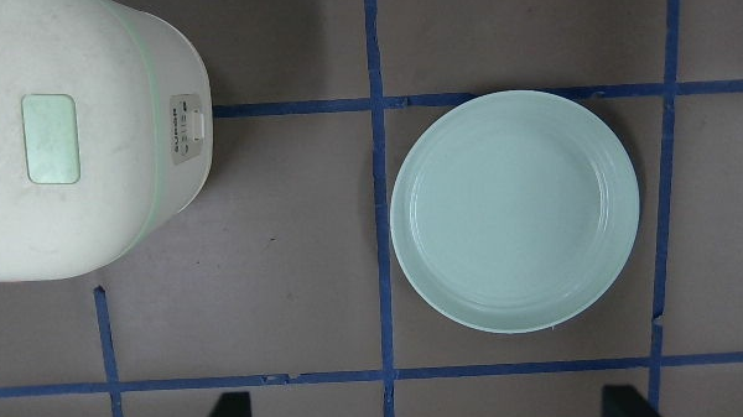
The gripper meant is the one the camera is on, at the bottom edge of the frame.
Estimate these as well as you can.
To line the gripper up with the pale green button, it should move 178 mm left and 87 mm up.
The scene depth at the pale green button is 285 mm.
